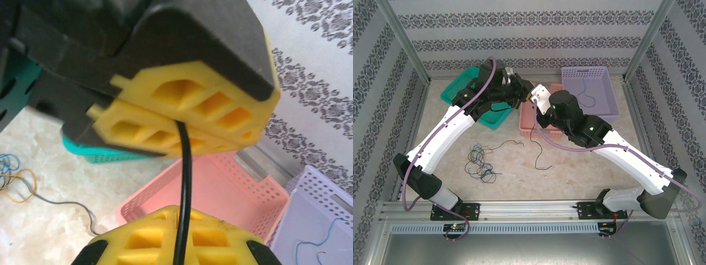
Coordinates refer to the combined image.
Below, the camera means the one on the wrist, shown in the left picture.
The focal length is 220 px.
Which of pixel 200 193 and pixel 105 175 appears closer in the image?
pixel 105 175

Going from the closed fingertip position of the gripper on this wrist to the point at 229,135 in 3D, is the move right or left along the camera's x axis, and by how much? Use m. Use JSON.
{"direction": "right", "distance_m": 0.018}

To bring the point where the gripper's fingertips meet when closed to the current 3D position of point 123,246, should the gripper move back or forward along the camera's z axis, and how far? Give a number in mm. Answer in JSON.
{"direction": "back", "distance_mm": 30}

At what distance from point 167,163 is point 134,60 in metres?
0.467

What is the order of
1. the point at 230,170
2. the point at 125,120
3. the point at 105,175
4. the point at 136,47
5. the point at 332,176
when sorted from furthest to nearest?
1. the point at 332,176
2. the point at 230,170
3. the point at 105,175
4. the point at 125,120
5. the point at 136,47

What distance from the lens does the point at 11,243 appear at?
335 mm

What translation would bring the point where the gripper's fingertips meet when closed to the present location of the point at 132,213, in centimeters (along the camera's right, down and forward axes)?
(-8.4, 11.4, 31.7)

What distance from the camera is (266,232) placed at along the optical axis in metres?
0.393

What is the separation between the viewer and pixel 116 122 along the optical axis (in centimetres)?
6.0

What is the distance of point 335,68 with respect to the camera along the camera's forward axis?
0.438 m

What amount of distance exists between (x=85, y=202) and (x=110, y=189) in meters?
0.052

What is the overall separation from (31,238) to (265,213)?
0.448 m

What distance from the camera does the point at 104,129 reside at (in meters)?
0.062

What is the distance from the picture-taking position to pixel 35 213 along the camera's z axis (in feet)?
1.205

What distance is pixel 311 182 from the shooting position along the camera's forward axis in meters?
0.530

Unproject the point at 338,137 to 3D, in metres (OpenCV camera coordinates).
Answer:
(0.374, 0.005, 0.498)

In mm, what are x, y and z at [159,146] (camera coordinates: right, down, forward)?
(-6, 4, 78)

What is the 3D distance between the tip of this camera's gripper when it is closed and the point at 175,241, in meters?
0.031

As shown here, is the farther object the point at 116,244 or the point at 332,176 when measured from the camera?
the point at 332,176

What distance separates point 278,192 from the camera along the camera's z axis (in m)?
0.451

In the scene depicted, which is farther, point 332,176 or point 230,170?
point 332,176

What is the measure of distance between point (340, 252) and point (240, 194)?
263mm

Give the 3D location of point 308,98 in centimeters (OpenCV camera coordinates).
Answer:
(30.3, -8.5, 49.6)

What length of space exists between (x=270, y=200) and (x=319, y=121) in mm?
221

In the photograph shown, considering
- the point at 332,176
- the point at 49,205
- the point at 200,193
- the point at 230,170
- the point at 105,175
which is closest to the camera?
the point at 49,205

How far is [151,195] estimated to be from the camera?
1.407 feet

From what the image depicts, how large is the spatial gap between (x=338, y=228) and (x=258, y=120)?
25.22 inches
